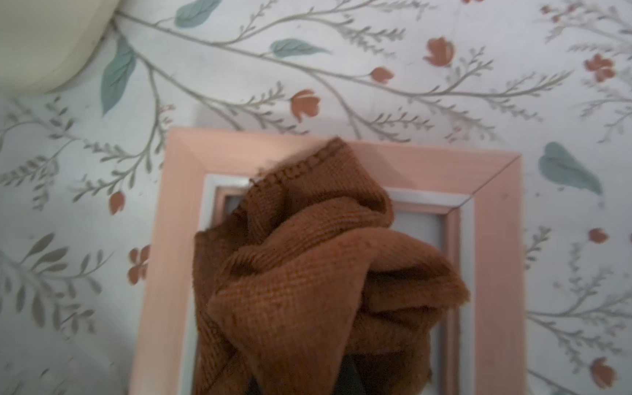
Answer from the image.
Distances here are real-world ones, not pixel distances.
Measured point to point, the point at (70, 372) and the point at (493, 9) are 26.7 cm apart.
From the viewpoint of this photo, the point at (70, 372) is 10.9 cm away.
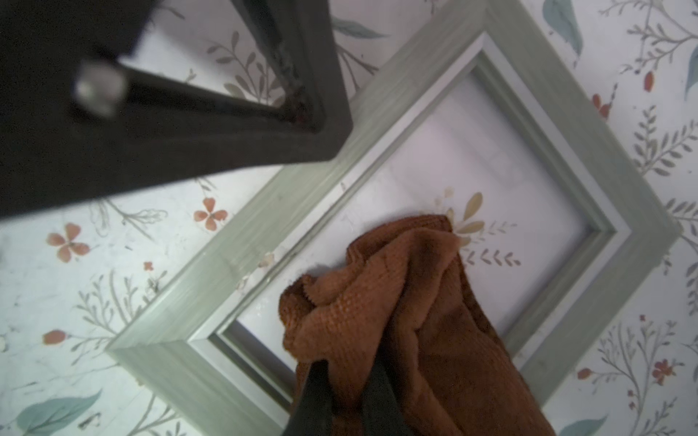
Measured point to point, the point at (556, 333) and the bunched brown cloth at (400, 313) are 8.5 cm apart.
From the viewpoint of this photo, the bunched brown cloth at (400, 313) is 8.7 cm away.
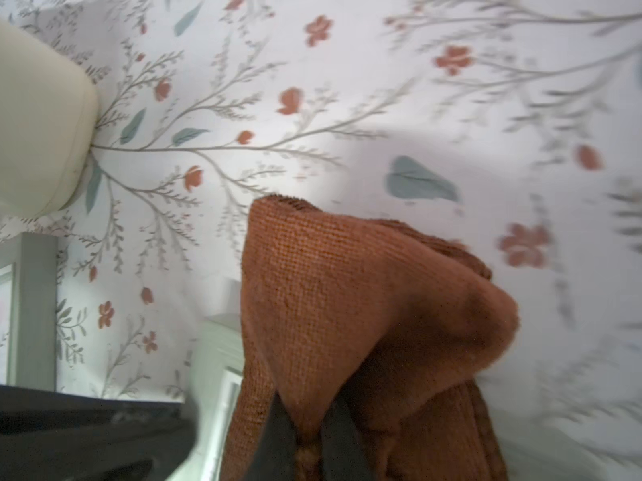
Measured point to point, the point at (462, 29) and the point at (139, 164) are 20.7 cm apart.
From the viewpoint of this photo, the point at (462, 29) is 12.5 cm away.
